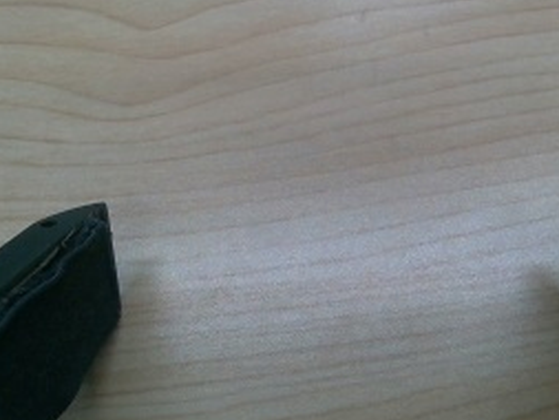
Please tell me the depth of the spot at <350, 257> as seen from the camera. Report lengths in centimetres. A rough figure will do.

I'd say 11 centimetres.

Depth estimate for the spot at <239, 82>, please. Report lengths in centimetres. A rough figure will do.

I'd estimate 14 centimetres.

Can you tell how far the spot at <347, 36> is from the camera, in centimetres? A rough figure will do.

I'd estimate 14 centimetres.

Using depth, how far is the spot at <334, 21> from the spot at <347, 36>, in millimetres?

About 7 millimetres, straight-line.

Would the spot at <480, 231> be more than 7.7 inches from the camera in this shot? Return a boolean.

false

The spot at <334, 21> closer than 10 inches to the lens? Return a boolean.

true

